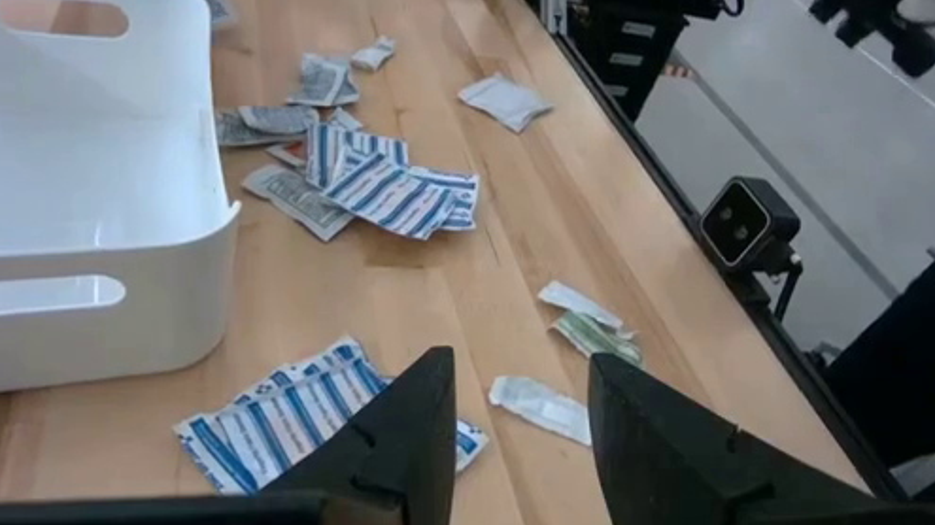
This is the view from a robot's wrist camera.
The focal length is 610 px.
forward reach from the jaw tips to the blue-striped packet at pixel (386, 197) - 0.25 m
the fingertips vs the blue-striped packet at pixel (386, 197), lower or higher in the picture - lower
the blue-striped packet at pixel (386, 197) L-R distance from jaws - left: 0.06 m
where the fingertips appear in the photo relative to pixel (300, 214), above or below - below
